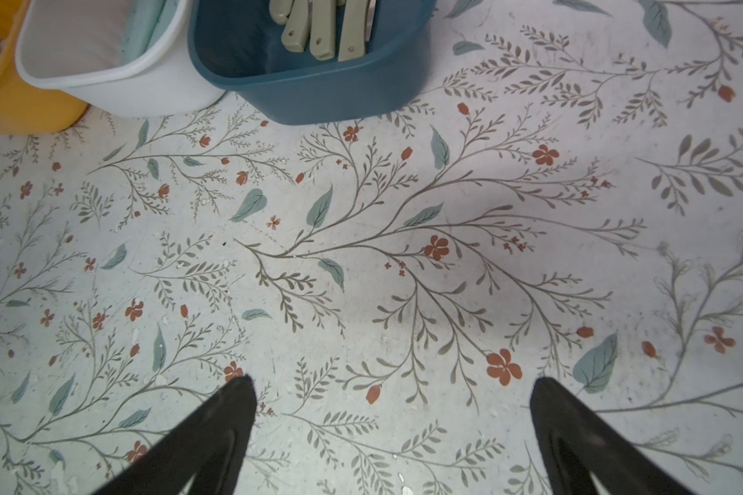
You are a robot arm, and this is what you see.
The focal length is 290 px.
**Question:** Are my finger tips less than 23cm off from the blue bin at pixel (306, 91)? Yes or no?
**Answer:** Yes

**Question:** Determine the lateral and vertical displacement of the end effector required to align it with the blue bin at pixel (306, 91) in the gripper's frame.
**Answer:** In gripper coordinates, pointing the fingers straight at the blue bin at pixel (306, 91) calls for a shift of 5.6cm left and 7.9cm up.

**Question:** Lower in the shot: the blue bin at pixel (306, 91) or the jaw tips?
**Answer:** In the shot, the jaw tips appear lower than the blue bin at pixel (306, 91).

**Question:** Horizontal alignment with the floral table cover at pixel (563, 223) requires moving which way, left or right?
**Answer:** right

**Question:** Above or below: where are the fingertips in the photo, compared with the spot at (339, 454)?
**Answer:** In the photo, the fingertips are above the spot at (339, 454).

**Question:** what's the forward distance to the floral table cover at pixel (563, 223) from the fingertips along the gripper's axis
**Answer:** The floral table cover at pixel (563, 223) is 10.5cm ahead.

